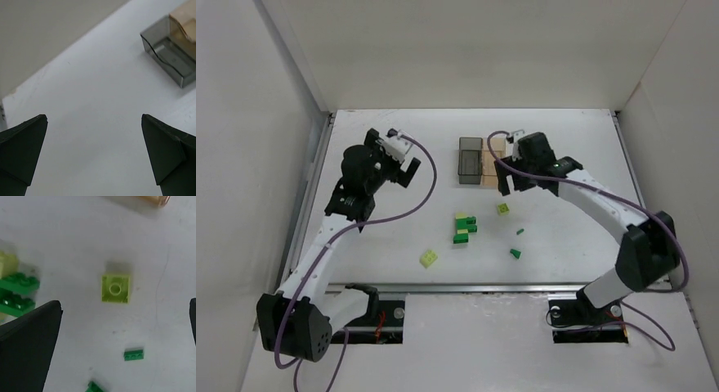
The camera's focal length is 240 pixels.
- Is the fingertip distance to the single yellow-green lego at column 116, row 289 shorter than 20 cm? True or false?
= true
